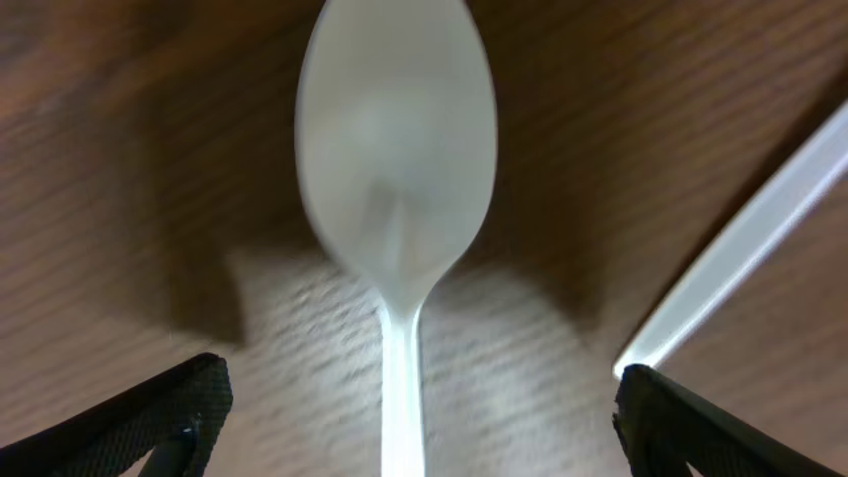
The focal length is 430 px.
* **fingertip-to-white strip at (808, 174) lateral offset (centimetres):** right by 8.5
* **offset from gripper axis to the spoon at (395, 121) (centimetres):** left by 0.5, then up by 5.6
* **Image vertical correction to aim the gripper at the white strip at (808, 174):** up
